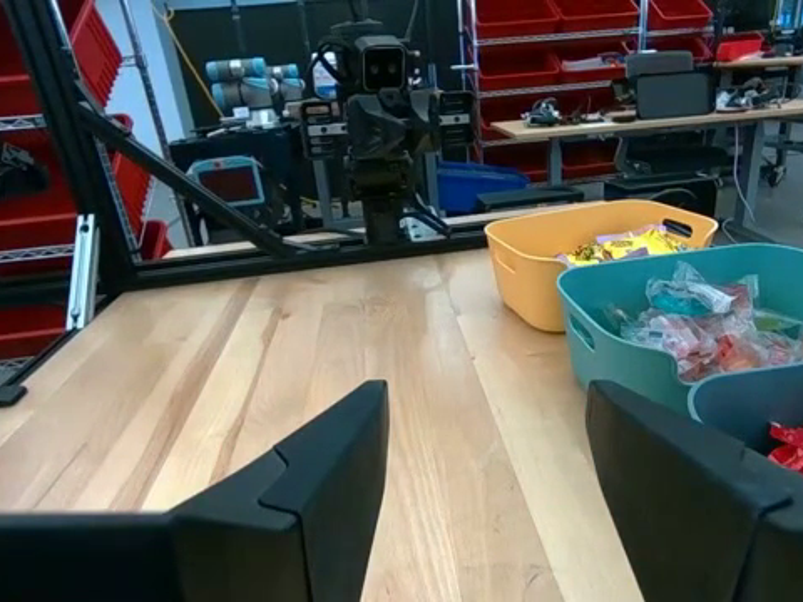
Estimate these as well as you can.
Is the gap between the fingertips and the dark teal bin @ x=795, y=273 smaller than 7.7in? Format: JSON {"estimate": false}
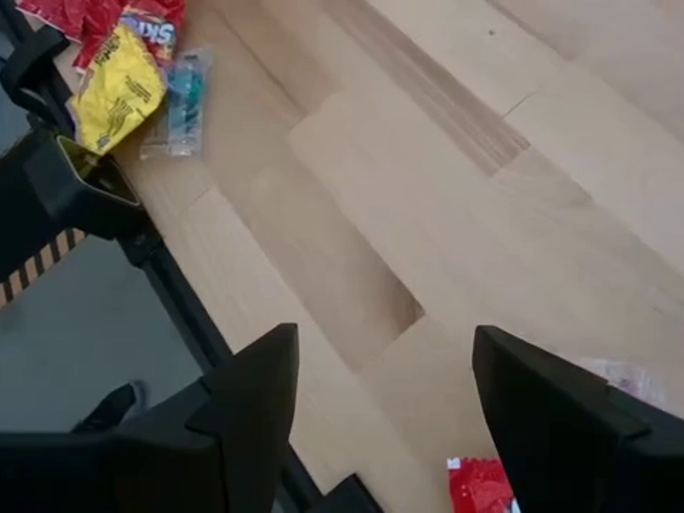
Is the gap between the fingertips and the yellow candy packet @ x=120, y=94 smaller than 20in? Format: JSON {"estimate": true}
